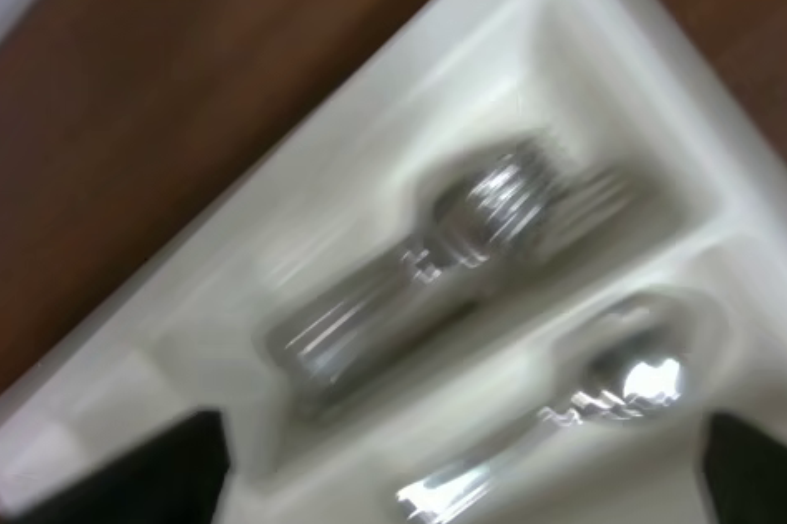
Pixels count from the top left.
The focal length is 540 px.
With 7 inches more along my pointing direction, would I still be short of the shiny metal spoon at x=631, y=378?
No
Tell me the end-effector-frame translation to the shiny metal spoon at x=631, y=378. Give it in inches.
Right 3.0 inches, down 3.3 inches, forward 4.7 inches
